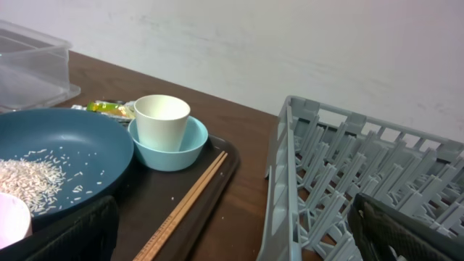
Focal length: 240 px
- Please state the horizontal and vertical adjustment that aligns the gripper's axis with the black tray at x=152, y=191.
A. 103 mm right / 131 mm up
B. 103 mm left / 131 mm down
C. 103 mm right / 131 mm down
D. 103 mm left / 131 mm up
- B
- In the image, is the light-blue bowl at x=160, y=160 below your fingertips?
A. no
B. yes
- A
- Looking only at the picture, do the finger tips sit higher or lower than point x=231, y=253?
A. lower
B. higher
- B
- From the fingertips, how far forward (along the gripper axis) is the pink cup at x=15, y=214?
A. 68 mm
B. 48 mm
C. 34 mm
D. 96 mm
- B
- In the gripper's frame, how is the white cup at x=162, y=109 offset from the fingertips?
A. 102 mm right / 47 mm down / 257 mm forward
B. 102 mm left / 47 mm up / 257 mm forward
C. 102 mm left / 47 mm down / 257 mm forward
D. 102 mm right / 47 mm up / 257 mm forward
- C
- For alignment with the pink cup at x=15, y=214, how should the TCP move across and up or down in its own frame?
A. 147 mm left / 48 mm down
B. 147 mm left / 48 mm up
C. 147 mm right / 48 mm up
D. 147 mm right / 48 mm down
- A
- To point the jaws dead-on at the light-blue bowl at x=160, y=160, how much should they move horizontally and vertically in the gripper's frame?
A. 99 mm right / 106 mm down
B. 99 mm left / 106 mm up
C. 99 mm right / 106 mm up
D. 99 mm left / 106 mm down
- D
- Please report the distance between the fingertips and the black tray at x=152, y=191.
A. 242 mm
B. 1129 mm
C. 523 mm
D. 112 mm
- A
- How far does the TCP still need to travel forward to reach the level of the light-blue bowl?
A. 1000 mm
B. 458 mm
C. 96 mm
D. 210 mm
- D
